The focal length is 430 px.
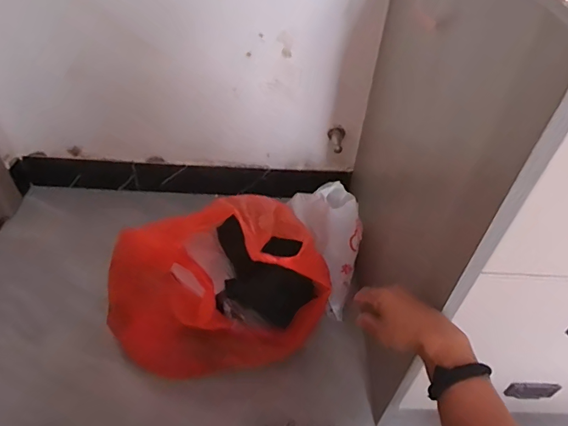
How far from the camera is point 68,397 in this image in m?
0.831

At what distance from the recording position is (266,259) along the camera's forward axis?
61.3 cm

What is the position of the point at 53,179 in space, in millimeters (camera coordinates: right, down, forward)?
(-614, -88, 1151)

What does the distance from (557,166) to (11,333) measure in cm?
97.9

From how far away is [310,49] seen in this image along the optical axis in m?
0.896

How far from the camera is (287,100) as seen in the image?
3.231ft

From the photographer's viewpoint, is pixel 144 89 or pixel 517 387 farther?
pixel 144 89

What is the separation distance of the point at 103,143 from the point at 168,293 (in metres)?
0.707

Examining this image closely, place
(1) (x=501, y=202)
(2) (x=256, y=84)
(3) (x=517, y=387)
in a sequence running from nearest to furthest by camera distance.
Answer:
(1) (x=501, y=202), (3) (x=517, y=387), (2) (x=256, y=84)

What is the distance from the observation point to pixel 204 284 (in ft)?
2.439

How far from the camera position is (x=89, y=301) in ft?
2.927

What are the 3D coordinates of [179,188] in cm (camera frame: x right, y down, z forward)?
(-29.7, -6.9, 122.5)

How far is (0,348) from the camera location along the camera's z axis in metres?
0.844

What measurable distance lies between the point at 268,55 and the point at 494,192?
653mm

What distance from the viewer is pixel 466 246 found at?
0.438 meters

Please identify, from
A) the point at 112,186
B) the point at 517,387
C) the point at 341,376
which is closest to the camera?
the point at 517,387

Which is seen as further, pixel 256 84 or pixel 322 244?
pixel 256 84

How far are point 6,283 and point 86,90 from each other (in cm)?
55.3

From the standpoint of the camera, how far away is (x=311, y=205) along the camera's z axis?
2.824 ft

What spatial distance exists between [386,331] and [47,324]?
2.334 feet

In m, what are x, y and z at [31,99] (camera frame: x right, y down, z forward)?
(-0.641, -0.289, 1.096)

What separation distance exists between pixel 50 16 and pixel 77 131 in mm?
312

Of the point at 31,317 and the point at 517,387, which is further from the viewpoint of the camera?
the point at 31,317
